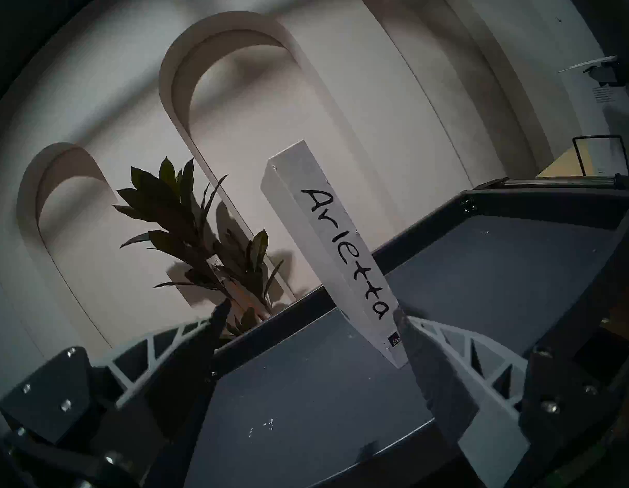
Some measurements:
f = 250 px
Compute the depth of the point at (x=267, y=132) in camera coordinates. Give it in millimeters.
1474mm
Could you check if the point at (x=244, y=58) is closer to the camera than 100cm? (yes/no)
No
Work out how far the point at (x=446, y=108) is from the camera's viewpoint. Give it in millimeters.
1567mm
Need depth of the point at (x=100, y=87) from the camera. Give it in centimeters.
114.3cm
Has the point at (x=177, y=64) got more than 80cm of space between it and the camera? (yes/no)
Yes
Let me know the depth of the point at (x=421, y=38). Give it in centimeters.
148.4cm
